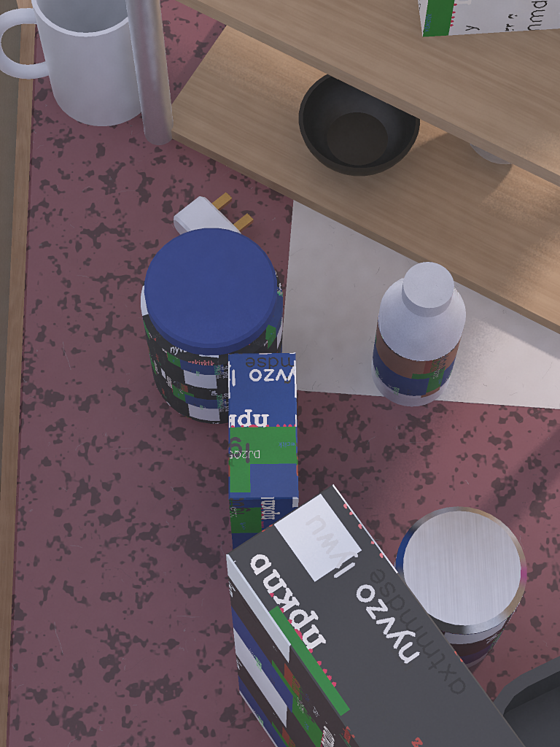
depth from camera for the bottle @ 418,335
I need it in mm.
955
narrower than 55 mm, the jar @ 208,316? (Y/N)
N
